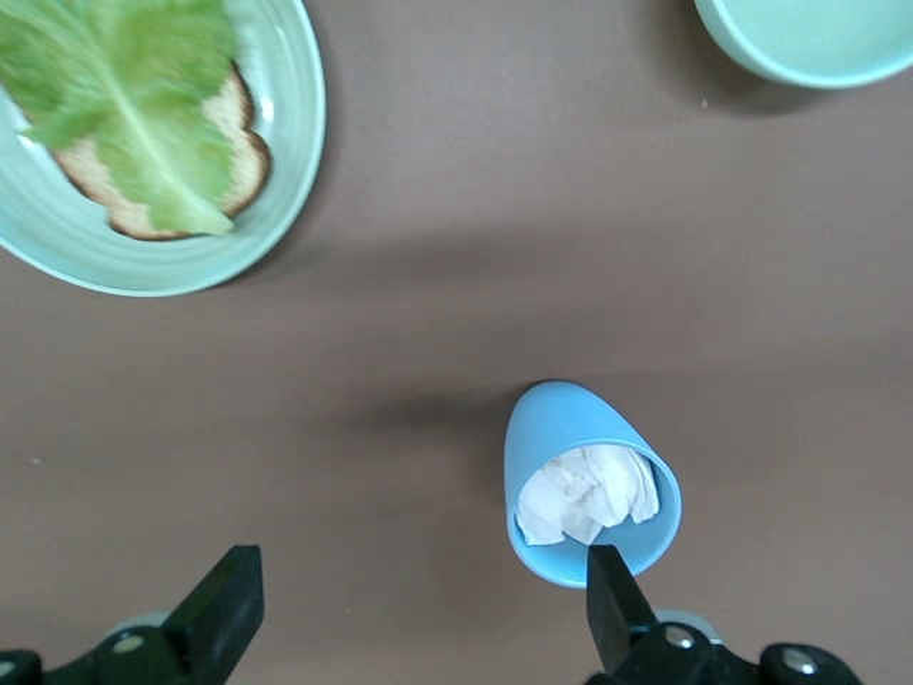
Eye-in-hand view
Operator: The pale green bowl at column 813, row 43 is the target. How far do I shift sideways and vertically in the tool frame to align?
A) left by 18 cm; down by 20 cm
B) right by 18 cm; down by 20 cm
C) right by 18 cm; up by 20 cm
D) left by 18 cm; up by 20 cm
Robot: C) right by 18 cm; up by 20 cm
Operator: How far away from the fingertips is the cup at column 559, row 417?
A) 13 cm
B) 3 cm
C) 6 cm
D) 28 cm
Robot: A) 13 cm
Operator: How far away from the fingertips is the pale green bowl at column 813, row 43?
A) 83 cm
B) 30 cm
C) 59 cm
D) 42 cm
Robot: B) 30 cm
